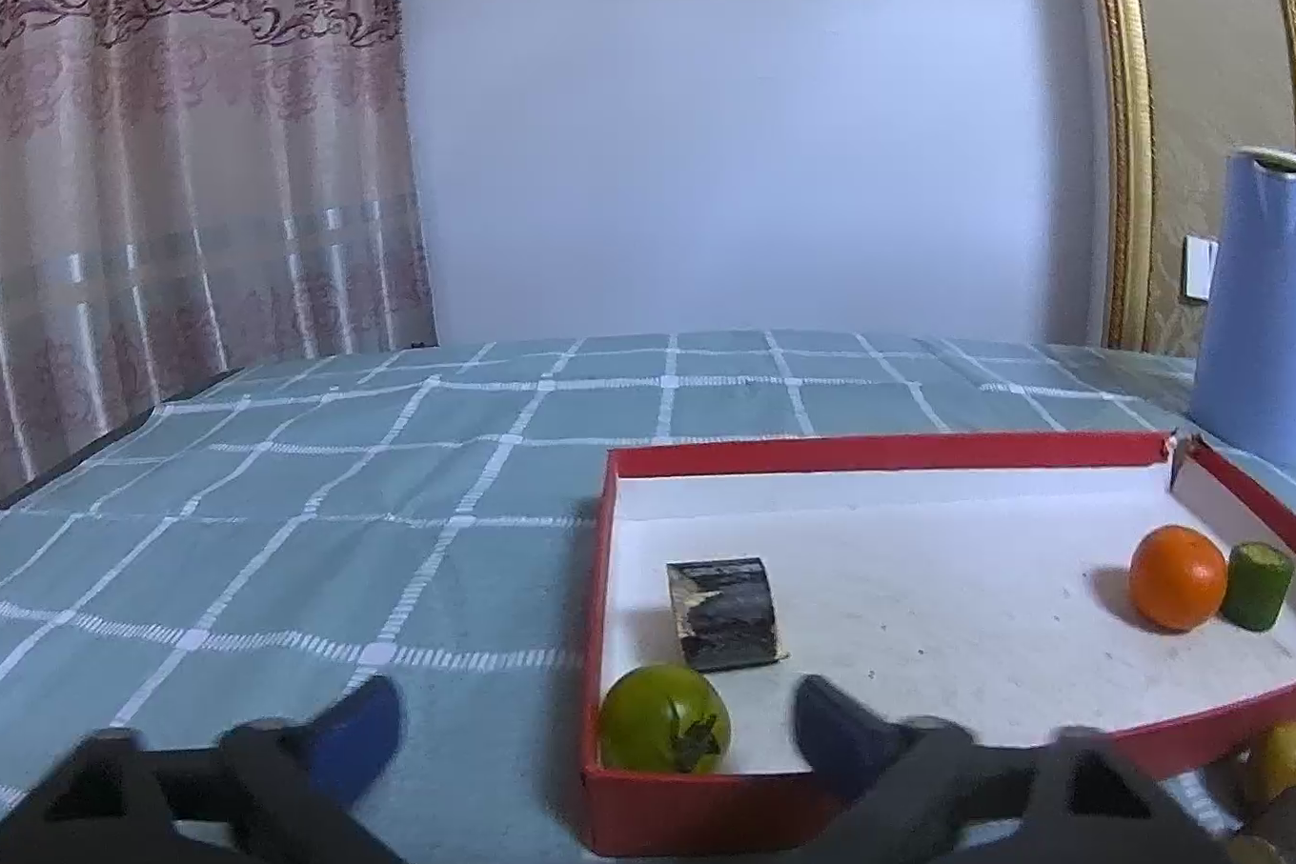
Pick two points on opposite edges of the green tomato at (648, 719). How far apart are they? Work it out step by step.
Actual size ≈ 3.3 cm
Edges: (597, 719), (729, 719)
Size in the image = 729 - 597 = 132 px
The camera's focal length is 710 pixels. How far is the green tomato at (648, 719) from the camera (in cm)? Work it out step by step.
Depth = focal length · actual size / size in the image = 710 · 3.3 / 132 = 17.8 cm
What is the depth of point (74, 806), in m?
0.07
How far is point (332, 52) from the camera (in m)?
1.02
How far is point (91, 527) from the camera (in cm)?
35.4
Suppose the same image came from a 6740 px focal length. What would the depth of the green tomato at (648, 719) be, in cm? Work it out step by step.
Depth = focal length · actual size / size in the image = 6740 · 3.3 / 132 = 168.5 cm
